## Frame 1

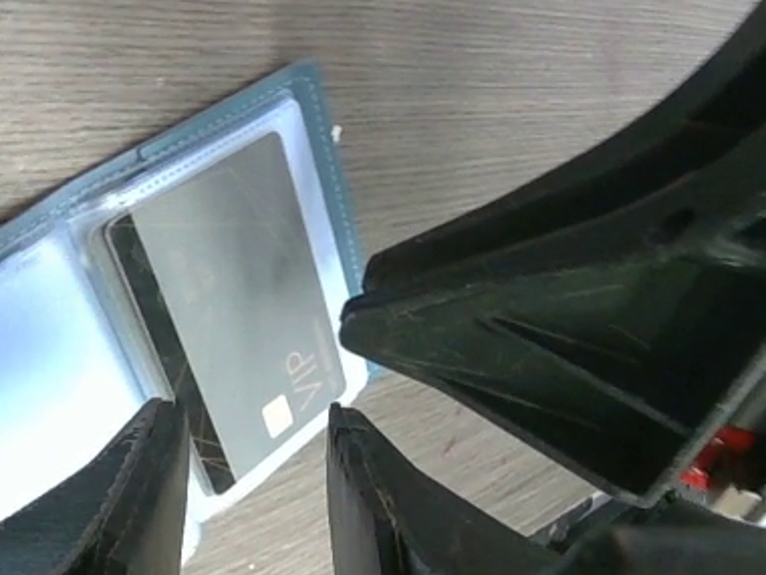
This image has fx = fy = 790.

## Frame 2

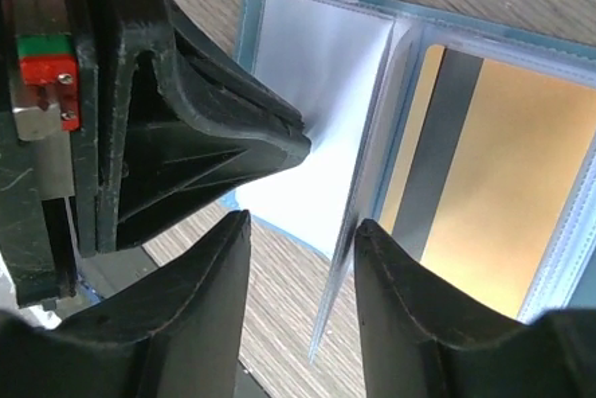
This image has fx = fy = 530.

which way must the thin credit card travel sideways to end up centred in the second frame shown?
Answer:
Left
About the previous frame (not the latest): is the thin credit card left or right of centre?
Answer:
Left
